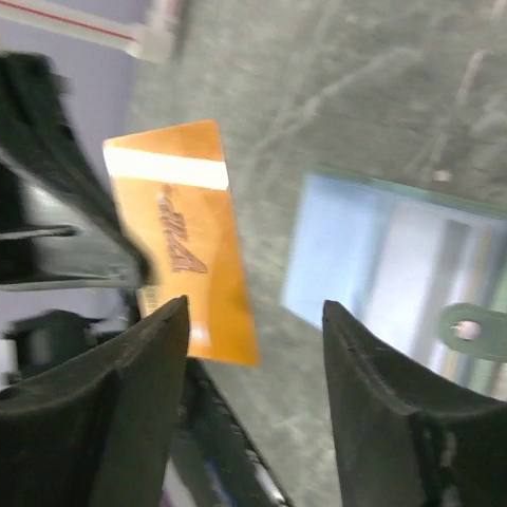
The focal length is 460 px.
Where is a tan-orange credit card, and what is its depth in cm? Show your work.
Pixel: (165, 163)
Endpoints: (159, 129), (202, 357)
Apparent size = √((202 - 159)² + (357 - 129)²) = 232 px
Physical size ≈ 8.1 cm
Depth = focal length · physical size / apparent size = 460 · 8.1 / 232 = 16.1 cm
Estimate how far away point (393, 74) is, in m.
0.265
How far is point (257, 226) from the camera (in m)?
0.377
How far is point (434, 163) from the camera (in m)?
0.242
